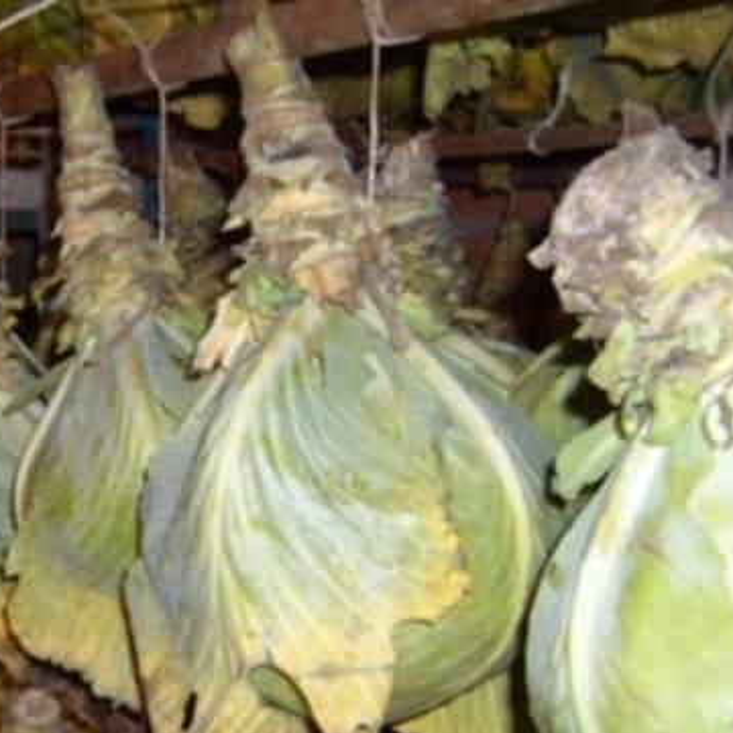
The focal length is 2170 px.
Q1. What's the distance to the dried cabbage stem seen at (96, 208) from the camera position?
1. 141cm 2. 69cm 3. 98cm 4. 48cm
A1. 1.

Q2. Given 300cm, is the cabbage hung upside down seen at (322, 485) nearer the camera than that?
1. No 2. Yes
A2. 2.

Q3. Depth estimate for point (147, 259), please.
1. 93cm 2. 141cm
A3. 2.

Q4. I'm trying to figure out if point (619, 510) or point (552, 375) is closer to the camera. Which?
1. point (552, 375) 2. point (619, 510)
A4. 2.

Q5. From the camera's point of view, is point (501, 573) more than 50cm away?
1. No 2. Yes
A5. 2.

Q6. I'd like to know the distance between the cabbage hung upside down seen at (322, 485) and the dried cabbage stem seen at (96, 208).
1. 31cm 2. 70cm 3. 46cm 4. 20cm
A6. 1.

